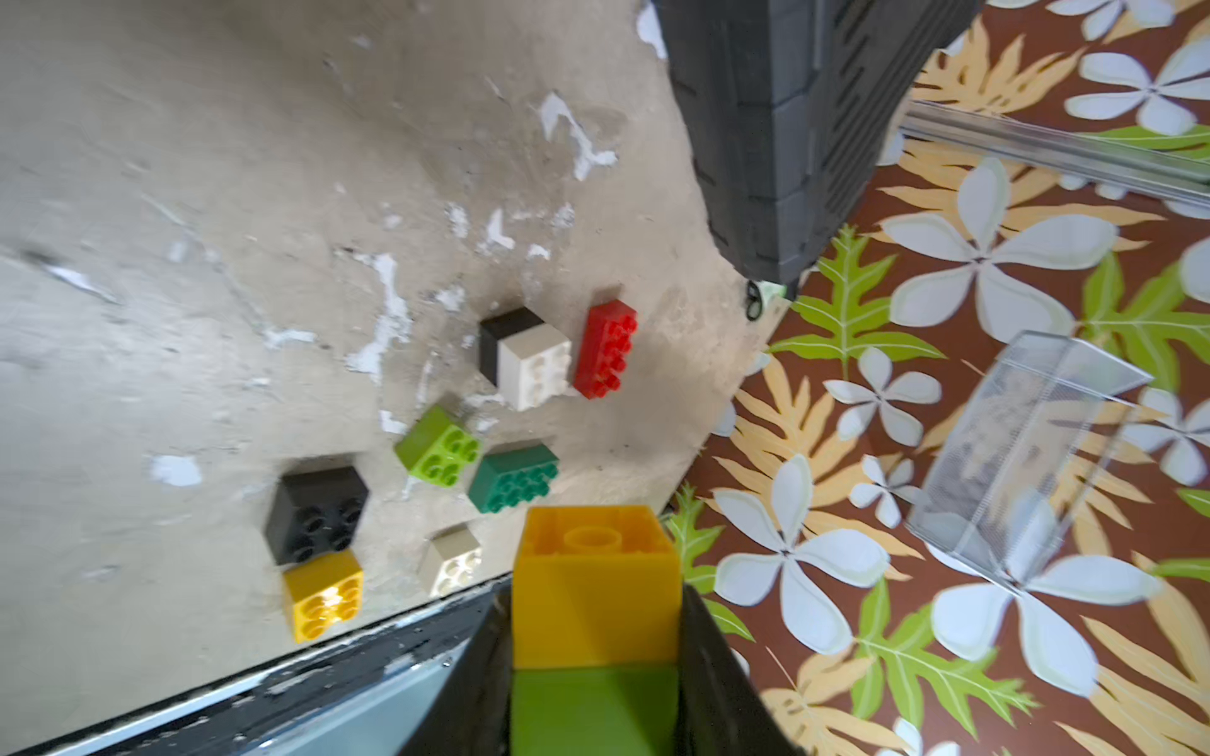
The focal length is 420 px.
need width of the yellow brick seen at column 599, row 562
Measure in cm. About 3.2 centimetres.
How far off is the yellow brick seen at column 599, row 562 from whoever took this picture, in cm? About 7.9 centimetres.
